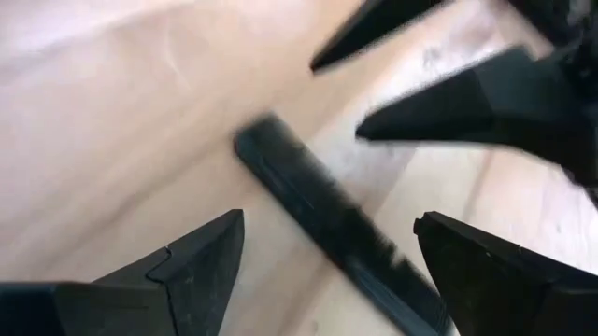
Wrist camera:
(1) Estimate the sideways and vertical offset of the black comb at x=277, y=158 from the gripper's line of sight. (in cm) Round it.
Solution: 2 cm to the left, 2 cm up
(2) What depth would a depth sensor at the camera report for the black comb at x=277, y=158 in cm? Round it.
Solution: ~12 cm
